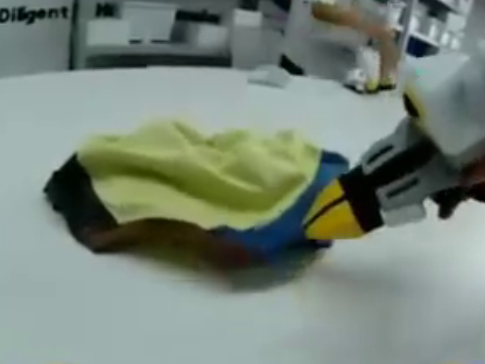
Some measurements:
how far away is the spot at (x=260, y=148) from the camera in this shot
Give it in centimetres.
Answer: 39.3 centimetres
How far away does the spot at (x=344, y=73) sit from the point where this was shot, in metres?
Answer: 1.604 metres
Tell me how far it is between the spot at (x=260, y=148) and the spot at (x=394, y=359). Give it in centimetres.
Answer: 25.6 centimetres
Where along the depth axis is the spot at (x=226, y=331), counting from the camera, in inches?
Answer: 9.1 inches
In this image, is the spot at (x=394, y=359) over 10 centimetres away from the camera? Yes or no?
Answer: Yes
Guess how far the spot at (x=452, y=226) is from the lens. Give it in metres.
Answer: 0.427 metres
